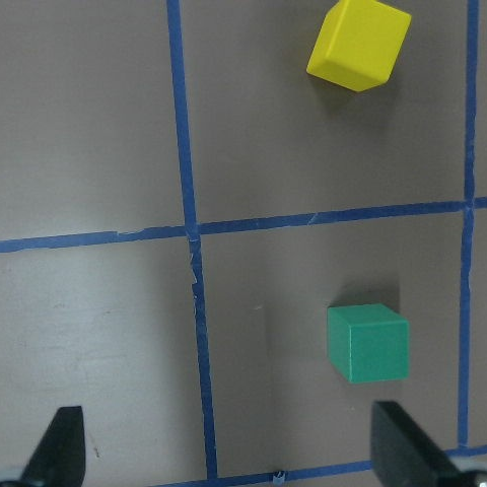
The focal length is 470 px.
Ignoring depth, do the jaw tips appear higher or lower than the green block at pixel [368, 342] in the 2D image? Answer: lower
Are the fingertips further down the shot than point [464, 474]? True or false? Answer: false
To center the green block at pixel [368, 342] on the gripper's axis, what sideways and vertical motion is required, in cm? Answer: right by 12.7, then down by 4.1
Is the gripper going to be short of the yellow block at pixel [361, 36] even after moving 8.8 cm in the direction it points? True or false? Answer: true
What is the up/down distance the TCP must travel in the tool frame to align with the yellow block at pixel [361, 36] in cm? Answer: up by 18.4
